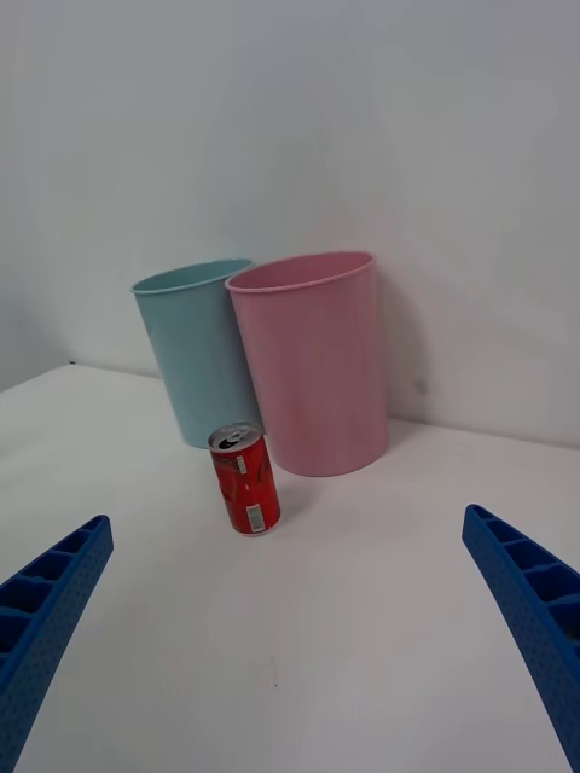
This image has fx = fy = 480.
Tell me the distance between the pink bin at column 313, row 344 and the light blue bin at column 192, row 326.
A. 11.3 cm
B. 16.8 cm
B. 16.8 cm
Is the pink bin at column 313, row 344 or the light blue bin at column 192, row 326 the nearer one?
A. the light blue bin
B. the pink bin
B. the pink bin
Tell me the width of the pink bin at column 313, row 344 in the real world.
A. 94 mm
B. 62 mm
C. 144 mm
C. 144 mm
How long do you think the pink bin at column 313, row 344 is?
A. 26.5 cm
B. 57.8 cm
A. 26.5 cm
